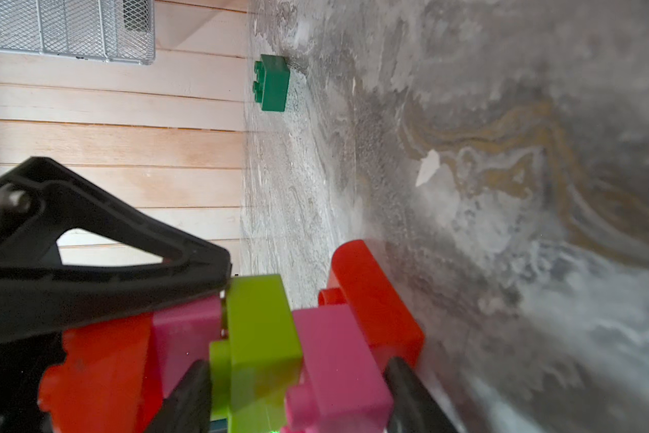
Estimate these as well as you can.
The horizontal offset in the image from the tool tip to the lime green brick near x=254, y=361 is 1.3 centimeters to the left.
